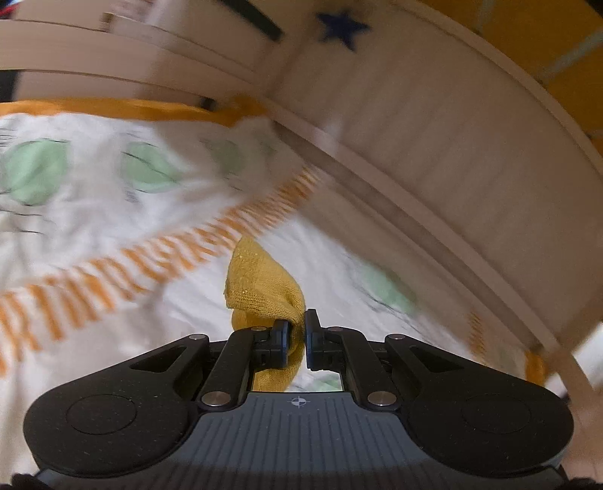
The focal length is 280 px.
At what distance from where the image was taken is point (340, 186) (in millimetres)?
1040

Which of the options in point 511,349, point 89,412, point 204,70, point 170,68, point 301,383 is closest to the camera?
point 89,412

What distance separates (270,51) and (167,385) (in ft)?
3.825

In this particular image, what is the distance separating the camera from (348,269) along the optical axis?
73.6 centimetres

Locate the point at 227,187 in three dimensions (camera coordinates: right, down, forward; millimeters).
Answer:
(-165, -152, 633)

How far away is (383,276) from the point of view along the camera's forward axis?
0.800 metres

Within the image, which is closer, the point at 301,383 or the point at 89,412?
the point at 89,412

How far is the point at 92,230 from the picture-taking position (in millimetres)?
336

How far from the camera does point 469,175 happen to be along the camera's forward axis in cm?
89.4

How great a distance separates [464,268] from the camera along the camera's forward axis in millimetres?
978

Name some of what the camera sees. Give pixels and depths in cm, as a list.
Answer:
- dark blue star (341, 28): 85.6 cm

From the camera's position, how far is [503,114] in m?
0.764

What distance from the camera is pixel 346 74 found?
3.117 ft

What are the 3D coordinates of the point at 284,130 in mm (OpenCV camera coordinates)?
(-54, -495, 1067)

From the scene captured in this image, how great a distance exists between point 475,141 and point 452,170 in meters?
0.156

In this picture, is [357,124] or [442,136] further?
[357,124]

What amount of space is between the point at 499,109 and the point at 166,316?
3.987 feet

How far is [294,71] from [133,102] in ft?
2.403
